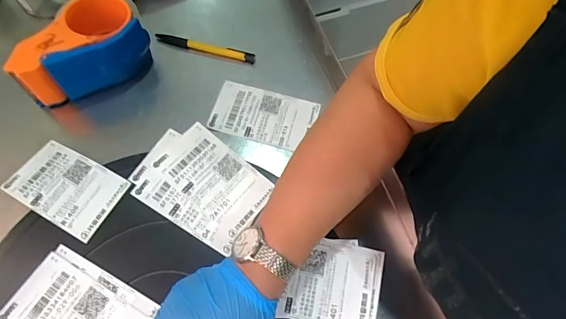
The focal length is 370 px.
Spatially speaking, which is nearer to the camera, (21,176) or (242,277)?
(242,277)

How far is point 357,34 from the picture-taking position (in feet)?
4.040

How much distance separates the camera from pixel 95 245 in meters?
0.391

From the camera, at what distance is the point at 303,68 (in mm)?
518

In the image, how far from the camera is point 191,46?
0.533 m

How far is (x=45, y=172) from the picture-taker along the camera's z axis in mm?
431

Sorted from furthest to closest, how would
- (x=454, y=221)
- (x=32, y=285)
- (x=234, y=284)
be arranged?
(x=32, y=285)
(x=234, y=284)
(x=454, y=221)

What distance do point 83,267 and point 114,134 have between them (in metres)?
0.190

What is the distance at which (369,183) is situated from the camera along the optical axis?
1.077 ft

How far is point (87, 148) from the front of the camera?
0.496m

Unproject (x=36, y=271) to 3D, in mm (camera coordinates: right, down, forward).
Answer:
(-248, 113, 376)

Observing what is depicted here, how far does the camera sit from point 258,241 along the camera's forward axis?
11.91 inches

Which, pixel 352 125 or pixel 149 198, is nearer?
pixel 352 125

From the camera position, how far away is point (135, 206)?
0.408 meters

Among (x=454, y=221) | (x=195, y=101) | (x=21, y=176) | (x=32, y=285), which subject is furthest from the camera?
(x=195, y=101)

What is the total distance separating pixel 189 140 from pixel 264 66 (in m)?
0.154

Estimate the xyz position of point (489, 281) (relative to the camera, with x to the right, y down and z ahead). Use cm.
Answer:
(11.7, 6.9, 21.3)

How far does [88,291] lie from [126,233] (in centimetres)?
6.4

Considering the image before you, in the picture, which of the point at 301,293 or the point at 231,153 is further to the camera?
the point at 231,153

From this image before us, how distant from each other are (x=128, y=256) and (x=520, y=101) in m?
0.367

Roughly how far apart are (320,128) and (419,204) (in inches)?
4.17

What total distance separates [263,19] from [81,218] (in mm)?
352

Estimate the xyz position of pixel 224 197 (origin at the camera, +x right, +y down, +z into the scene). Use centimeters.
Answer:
(-6.4, 4.2, 41.2)
